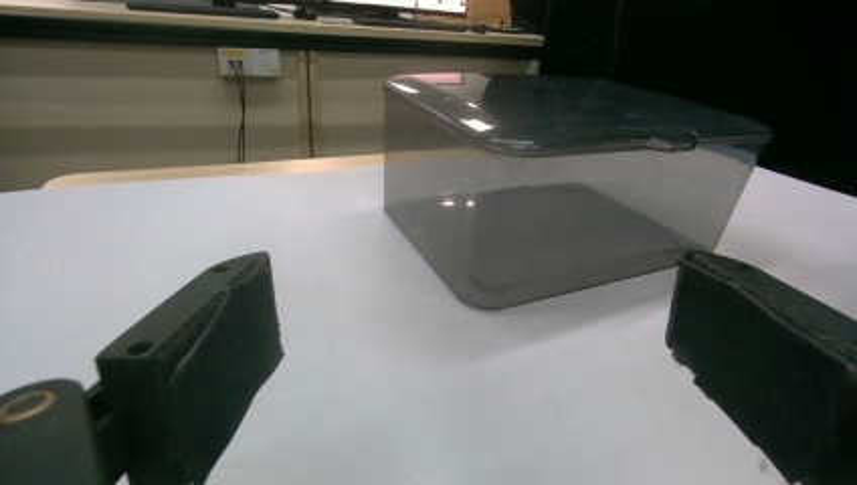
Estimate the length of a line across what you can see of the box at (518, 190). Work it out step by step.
Actual size ~ 25.7 cm
Opposite edges: (385, 190), (742, 190)
Size in the image = 742 - 385 = 357 px
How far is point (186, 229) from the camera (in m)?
0.31
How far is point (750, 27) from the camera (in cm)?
110.2
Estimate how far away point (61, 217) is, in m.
0.31
